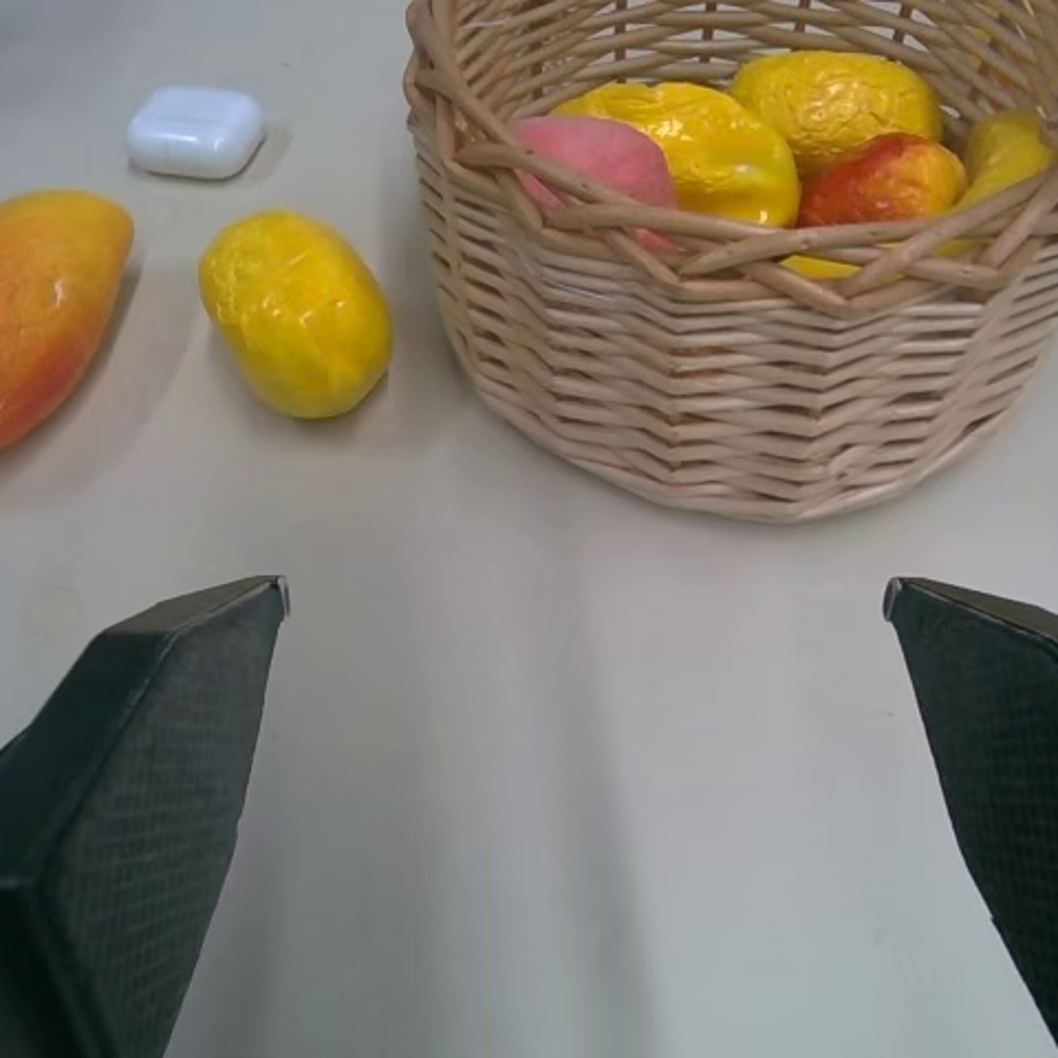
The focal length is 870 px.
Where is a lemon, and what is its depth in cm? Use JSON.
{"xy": [300, 307], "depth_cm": 24.6}
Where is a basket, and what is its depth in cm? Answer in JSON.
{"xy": [726, 384], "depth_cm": 19.7}
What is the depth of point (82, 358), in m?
0.27
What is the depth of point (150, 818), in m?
0.07
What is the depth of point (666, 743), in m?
0.21
